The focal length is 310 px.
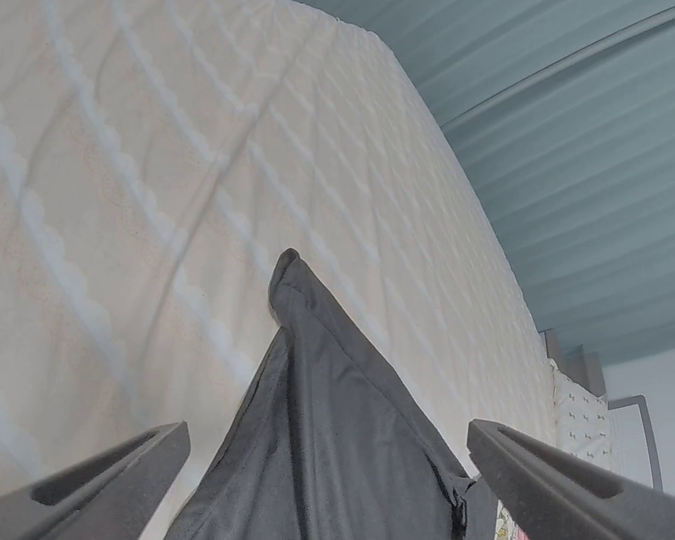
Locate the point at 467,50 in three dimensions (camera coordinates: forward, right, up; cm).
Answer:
(110.8, 57.1, 95.3)

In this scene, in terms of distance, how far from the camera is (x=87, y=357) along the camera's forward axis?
0.460ft

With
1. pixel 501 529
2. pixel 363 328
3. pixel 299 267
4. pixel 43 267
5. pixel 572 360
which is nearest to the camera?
pixel 43 267

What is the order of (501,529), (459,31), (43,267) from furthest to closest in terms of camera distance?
(459,31), (501,529), (43,267)

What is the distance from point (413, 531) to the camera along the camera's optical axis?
276mm

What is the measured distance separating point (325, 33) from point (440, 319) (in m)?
0.638

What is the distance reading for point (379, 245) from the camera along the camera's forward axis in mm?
415

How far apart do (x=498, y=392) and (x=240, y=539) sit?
2.062 feet

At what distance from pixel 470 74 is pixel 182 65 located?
1.327 meters

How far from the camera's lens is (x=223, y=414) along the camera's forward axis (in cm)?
19.0

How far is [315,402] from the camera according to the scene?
24.5 centimetres

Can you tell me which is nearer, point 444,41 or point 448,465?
point 448,465

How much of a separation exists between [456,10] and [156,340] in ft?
5.200

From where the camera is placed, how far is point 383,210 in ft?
1.519

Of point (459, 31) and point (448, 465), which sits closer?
point (448, 465)

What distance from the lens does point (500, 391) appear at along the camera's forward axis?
2.050 ft

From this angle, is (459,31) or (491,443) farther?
(459,31)

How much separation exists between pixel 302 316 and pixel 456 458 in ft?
1.088

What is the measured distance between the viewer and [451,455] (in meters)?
0.376

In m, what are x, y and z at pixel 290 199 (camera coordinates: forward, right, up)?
(0.316, -0.050, 0.075)

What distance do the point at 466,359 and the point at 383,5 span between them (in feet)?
5.009

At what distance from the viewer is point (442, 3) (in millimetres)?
1047

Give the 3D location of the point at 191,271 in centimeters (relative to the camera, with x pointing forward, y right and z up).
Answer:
(20.9, -10.6, -0.1)
